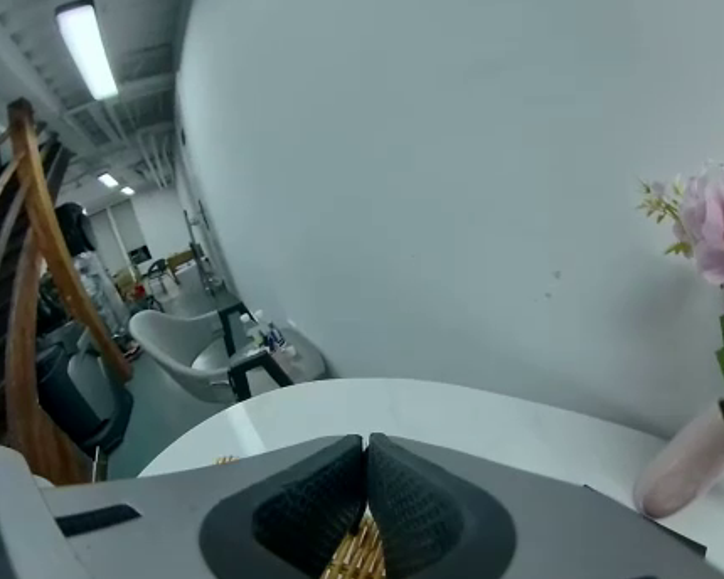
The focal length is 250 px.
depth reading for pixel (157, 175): 3.27 metres
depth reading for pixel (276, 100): 0.56 metres
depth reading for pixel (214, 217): 1.99 metres
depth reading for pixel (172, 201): 3.62 metres
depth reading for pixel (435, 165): 0.32 metres
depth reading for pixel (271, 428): 0.31 metres
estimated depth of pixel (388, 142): 0.36 metres
